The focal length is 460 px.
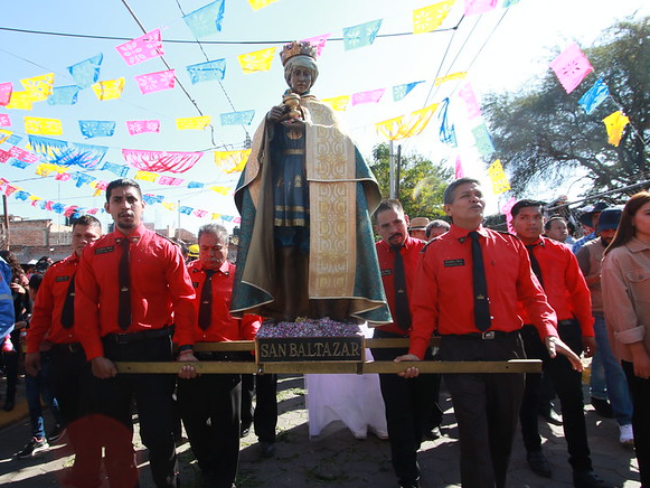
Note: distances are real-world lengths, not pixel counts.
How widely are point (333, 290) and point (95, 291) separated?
1594 mm

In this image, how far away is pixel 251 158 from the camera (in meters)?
3.16

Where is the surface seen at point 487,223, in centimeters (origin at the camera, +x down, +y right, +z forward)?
(-60, 480, 1431)

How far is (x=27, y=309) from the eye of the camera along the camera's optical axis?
578 cm

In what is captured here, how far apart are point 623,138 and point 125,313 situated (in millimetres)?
22599

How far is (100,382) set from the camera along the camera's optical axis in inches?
111

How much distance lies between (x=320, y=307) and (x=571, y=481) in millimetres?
2366

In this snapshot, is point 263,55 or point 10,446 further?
point 263,55

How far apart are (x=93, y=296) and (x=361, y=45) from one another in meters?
5.28

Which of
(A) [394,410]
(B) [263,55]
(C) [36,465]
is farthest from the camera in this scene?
(B) [263,55]

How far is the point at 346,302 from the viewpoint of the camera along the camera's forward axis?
10.3ft

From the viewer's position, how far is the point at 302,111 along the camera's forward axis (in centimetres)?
315

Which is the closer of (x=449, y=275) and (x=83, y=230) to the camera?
(x=449, y=275)

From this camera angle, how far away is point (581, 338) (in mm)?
3989

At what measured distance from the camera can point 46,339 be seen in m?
3.74

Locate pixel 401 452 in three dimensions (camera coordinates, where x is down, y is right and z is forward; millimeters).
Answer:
(1466, 525, 3229)

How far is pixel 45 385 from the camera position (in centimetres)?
467

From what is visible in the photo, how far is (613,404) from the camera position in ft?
14.6

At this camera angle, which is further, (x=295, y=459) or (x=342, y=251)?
(x=295, y=459)

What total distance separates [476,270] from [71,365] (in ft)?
10.5

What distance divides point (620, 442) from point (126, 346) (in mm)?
4291

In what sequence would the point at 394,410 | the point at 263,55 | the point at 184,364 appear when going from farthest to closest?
the point at 263,55 → the point at 394,410 → the point at 184,364

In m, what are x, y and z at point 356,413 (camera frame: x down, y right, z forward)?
(1.71, 0.30, 4.61)
